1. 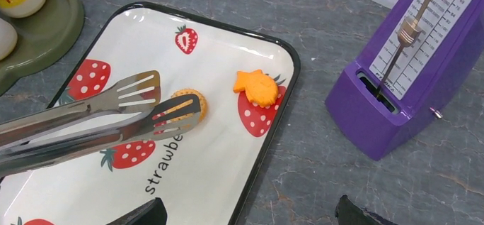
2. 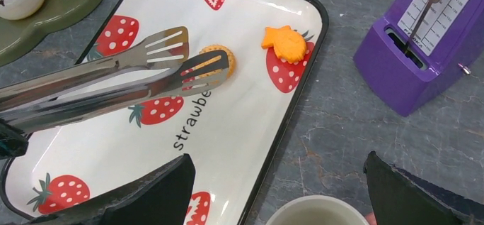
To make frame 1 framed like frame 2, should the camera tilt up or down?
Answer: down
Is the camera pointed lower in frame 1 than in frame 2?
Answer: no
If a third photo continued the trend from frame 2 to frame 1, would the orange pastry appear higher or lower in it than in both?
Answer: lower
